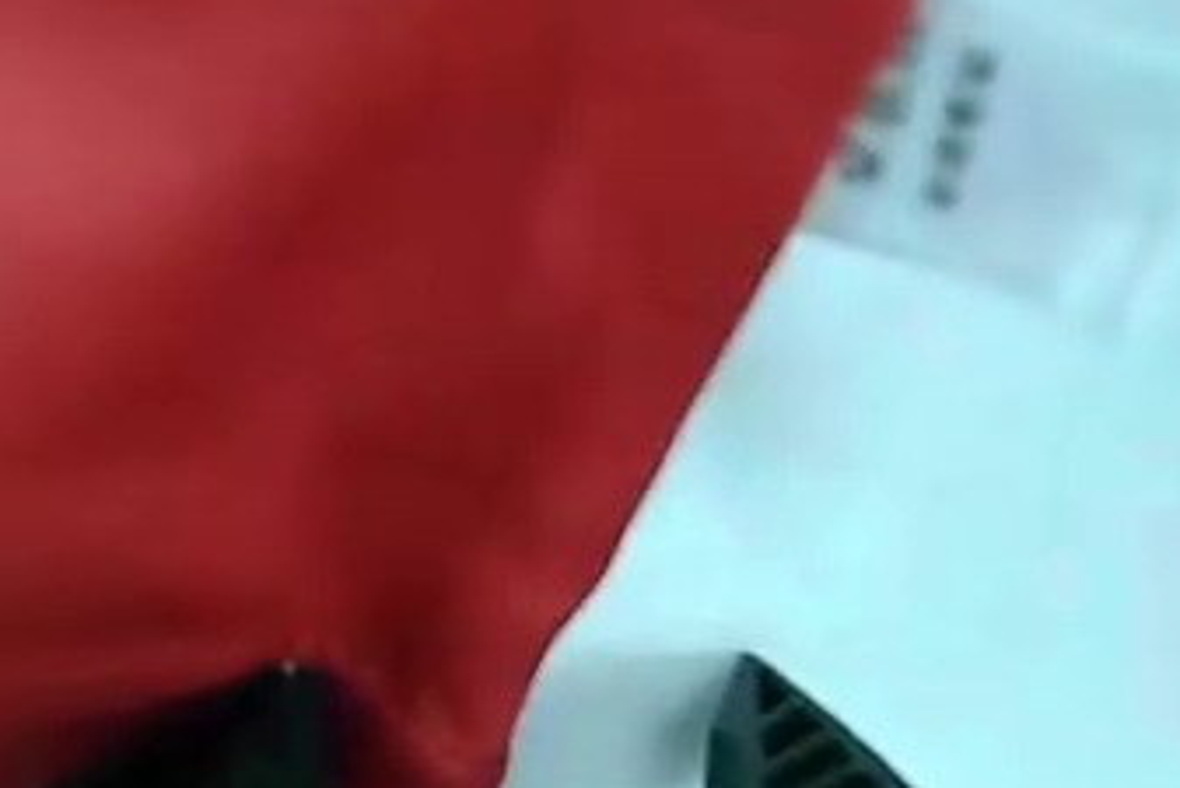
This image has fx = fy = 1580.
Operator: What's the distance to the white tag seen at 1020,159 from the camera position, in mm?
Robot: 113 mm.
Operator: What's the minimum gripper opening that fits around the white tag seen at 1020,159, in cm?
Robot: 1.7 cm.
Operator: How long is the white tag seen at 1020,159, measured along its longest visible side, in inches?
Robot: 1.0 in.
